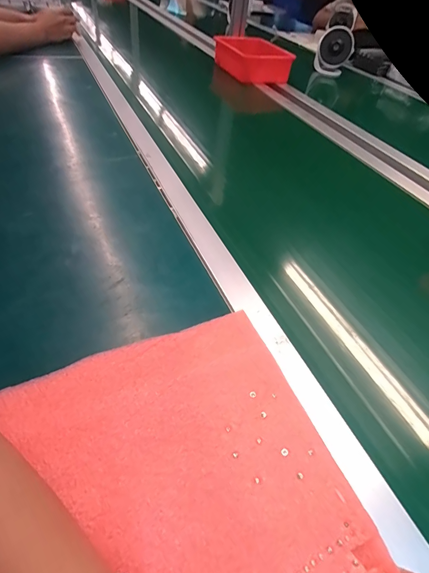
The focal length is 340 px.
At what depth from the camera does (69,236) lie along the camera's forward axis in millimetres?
456

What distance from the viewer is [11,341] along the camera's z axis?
0.337 meters

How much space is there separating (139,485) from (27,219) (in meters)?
0.379

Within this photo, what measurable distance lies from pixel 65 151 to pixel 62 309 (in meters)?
0.369

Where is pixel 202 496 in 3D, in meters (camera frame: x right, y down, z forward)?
(-0.008, 0.152, 0.249)

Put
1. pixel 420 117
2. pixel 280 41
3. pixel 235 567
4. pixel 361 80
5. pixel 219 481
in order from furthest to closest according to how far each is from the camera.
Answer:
1. pixel 361 80
2. pixel 280 41
3. pixel 420 117
4. pixel 219 481
5. pixel 235 567

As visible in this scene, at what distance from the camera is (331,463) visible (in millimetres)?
266

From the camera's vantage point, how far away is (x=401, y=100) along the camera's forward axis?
1241 mm

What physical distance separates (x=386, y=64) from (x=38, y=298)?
4.587ft

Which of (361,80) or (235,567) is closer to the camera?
(235,567)

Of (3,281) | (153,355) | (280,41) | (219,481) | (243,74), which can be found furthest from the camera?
(280,41)

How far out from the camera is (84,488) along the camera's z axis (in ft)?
0.809

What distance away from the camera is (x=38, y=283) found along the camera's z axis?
1.298 ft

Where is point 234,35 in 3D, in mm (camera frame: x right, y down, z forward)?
(65, -819, 1118)

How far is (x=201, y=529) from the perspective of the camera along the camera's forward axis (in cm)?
23.5

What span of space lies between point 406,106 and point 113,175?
1.169 meters

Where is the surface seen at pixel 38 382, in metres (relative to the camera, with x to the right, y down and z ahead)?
(-0.153, 0.083, 0.298)

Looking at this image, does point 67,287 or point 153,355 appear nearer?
point 153,355

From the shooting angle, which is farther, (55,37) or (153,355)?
(55,37)

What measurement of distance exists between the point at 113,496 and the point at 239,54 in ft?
3.660

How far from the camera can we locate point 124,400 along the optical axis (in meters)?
0.294

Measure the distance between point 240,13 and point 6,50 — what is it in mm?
703

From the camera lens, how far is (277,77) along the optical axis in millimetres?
1024
